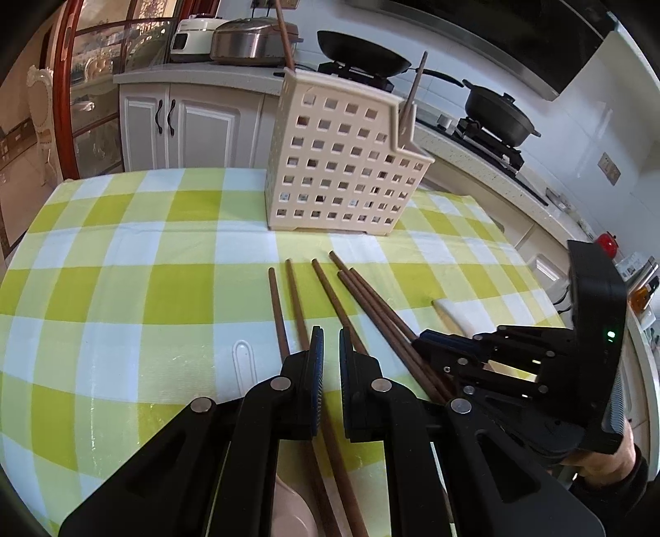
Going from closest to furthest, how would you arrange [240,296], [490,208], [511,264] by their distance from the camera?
[240,296] → [511,264] → [490,208]

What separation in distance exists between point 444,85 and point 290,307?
1072 mm

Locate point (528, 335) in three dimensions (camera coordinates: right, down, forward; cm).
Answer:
(15.3, 4.9, 15.0)

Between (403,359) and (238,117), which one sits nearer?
(403,359)

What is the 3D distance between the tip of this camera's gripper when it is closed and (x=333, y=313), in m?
0.068

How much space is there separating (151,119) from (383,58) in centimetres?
78.4

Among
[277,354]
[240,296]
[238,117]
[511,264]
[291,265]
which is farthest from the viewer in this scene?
[238,117]

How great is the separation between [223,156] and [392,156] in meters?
0.626

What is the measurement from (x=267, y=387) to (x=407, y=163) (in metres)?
0.216

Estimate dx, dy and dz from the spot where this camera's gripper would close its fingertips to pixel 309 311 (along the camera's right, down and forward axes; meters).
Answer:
(-0.017, -0.006, 0.063)

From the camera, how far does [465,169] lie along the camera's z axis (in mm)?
444

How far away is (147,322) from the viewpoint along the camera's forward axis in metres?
0.144

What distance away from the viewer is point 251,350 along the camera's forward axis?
15.9 cm

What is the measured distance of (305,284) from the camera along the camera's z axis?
210 millimetres

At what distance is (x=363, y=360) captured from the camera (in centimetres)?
9.6

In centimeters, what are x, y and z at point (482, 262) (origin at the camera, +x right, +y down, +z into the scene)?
(22.1, -1.5, 32.5)

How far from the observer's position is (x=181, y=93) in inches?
20.47

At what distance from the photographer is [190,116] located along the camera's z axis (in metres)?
0.574

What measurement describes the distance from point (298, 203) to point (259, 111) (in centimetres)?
47.9

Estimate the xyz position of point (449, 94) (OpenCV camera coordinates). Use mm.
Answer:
(476, -725, 761)

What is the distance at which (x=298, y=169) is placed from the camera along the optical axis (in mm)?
195

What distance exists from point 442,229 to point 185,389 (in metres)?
0.364

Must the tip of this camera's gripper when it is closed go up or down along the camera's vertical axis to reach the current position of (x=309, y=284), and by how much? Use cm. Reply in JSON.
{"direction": "up", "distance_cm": 2.5}

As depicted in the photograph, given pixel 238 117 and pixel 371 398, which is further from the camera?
pixel 238 117

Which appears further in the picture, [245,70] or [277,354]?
[245,70]

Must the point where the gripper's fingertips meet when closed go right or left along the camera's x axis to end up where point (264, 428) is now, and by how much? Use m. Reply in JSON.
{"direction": "left", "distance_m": 0.018}

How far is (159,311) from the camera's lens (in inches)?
6.03
